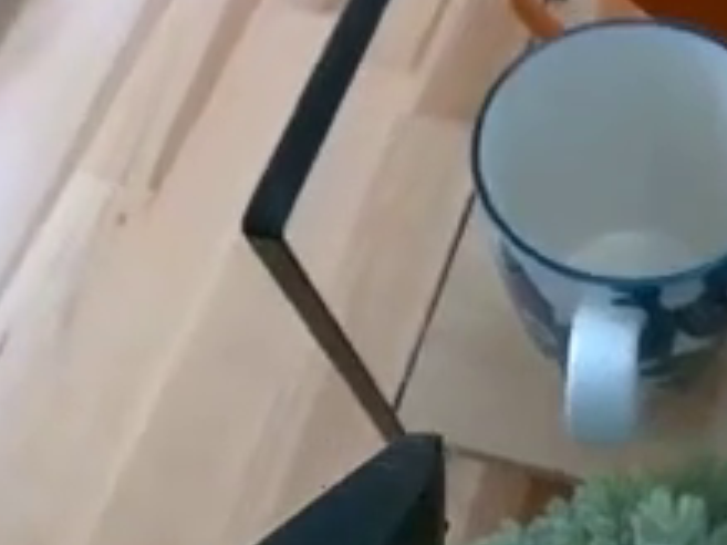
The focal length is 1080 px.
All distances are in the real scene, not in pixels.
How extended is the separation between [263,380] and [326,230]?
0.234 ft

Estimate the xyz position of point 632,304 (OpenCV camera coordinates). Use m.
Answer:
(0.068, 0.008, 0.265)

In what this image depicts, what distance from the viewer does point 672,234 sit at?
1.121 feet

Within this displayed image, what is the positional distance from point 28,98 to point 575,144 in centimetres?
31.6

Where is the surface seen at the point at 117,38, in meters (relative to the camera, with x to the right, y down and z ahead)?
(-0.116, -0.113, 0.544)

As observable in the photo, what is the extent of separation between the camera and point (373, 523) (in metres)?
0.083

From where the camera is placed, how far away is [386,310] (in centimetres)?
44.2

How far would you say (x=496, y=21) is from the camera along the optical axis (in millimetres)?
503

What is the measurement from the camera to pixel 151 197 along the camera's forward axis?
49.4 cm

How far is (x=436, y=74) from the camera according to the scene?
49.5cm

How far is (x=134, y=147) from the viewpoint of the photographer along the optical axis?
510mm

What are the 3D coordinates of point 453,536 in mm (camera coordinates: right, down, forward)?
(34, 97, 391)

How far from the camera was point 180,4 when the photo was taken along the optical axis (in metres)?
0.548

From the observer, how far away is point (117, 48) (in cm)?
54.2

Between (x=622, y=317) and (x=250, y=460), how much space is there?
0.659 feet
